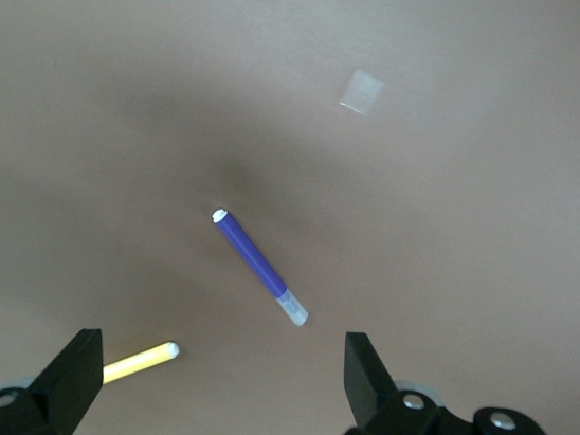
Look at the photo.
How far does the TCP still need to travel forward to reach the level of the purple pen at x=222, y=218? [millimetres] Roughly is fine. Roughly 201 millimeters
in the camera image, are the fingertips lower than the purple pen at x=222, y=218 Yes
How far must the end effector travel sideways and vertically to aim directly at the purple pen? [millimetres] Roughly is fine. 15 millimeters to the left / 16 millimeters up
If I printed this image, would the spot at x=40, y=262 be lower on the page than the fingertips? No
